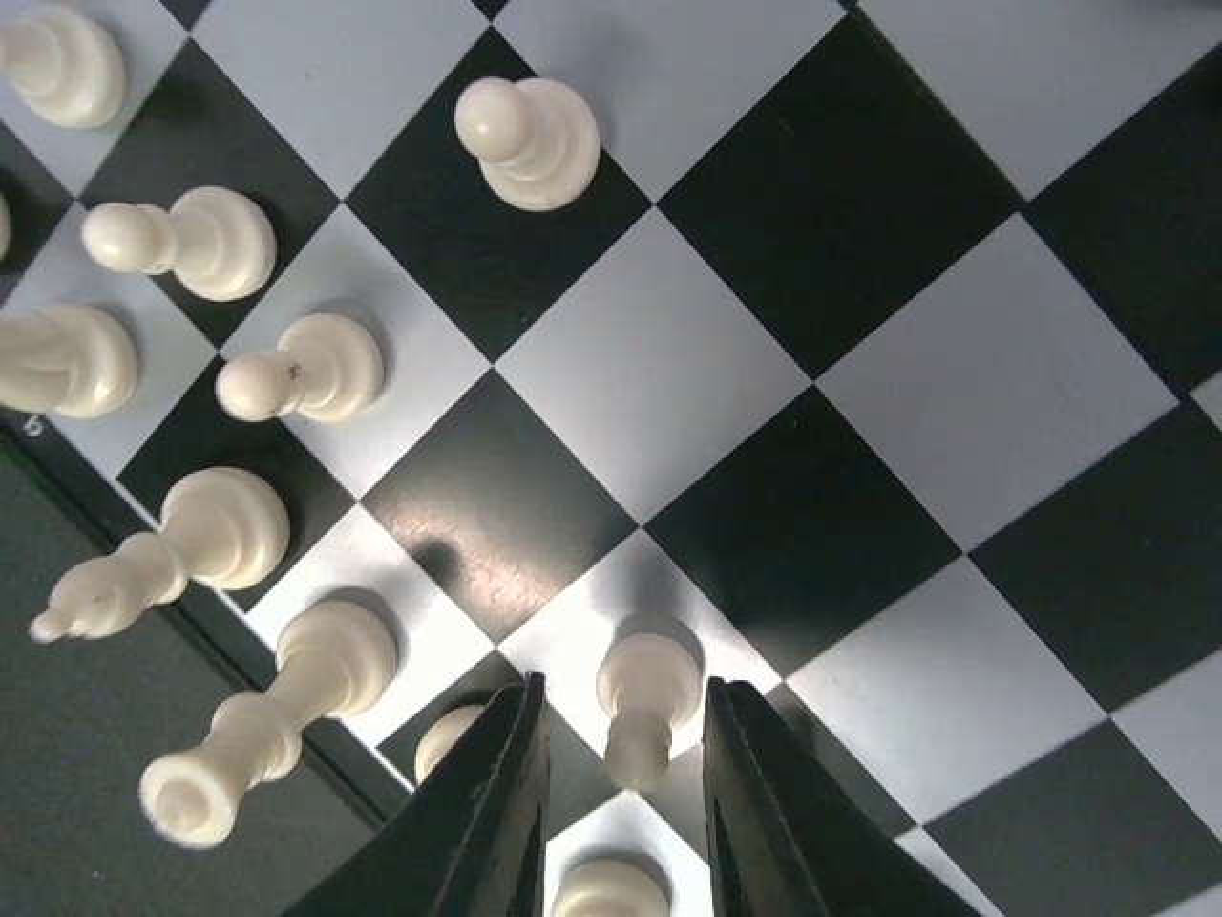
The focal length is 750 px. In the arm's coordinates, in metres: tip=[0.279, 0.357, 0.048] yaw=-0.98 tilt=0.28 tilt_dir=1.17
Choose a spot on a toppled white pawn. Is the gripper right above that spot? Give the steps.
Toppled white pawn: pixel (214, 237)
Where the gripper would land: (627, 713)
Error right in the image ≈ -0.058 m
Error up in the image ≈ 0.061 m
Image right, in the arm's axes = (cos(yaw), sin(yaw)) = (cos(-0.98), sin(-0.98)) = (0.557, -0.830)
Image up, in the arm's axes = (-sin(yaw), cos(yaw)) = (0.830, 0.557)
Move = error right × image right + error up × image up = -0.058 × (0.557, -0.830) + 0.061 × (0.830, 0.557) = (0.018, 0.082) m
Target = tip + move = (0.279, 0.357) + (0.018, 0.082) = (0.297, 0.439) m
Distance to move = √(0.018² + 0.082²) = 0.084 m
Lined up (within 0.02 m)? 0.084 ≥ 0.02, so no
